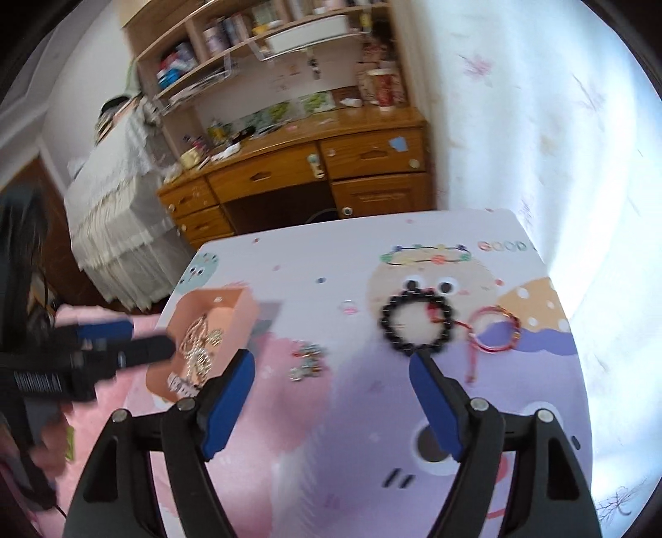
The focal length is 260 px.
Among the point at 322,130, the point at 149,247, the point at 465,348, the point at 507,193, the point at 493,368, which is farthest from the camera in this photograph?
the point at 149,247

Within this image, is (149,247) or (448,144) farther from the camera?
(149,247)

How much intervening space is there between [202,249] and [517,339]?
61.0 cm

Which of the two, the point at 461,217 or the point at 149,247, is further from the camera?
the point at 149,247

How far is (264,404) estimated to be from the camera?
0.257m

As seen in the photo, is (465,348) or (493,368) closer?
(493,368)

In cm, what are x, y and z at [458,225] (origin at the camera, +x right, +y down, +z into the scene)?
(20.3, -9.5, 36.4)

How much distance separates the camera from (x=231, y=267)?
445 mm

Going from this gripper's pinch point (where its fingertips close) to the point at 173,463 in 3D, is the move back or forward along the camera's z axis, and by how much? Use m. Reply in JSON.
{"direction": "back", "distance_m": 0.084}

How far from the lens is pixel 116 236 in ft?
3.490

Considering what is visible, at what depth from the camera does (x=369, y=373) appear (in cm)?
25.3

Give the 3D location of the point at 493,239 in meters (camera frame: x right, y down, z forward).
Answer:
(0.246, -0.069, 0.325)

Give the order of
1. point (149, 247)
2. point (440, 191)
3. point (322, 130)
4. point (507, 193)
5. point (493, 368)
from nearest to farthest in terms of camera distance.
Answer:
point (493, 368), point (507, 193), point (440, 191), point (322, 130), point (149, 247)

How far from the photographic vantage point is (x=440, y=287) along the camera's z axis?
0.299 m

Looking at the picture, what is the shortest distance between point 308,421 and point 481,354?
0.195 meters

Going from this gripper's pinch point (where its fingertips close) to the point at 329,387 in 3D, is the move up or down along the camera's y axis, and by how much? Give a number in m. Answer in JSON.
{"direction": "down", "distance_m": 0.072}

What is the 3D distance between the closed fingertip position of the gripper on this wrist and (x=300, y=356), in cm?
17.0

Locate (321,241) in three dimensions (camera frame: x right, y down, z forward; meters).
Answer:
(-0.018, -0.074, 0.423)

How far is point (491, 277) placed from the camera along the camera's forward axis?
285mm

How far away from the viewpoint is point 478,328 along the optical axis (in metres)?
0.248

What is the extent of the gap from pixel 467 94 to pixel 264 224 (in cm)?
112.5

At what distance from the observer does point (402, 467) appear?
18.0cm

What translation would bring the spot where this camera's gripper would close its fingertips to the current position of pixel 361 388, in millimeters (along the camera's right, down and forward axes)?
(29, 70, 115)

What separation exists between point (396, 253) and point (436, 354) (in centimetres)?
16.5

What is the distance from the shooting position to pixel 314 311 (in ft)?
1.075

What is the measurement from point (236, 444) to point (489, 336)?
0.306 metres

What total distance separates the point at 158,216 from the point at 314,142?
0.920 meters
